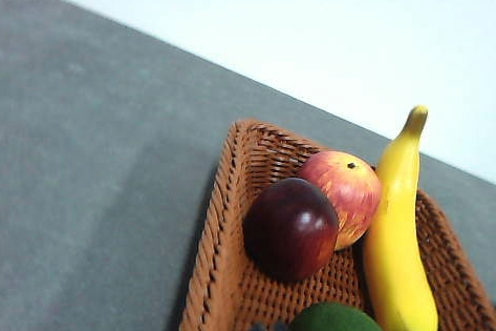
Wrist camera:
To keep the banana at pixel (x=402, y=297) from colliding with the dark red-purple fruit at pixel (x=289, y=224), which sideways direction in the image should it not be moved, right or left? left
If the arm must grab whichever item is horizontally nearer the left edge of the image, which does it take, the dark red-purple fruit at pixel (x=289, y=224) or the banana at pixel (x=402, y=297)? the dark red-purple fruit
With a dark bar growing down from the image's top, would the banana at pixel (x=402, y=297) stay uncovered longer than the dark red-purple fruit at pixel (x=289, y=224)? yes
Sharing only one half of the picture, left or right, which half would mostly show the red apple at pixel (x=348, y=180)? right
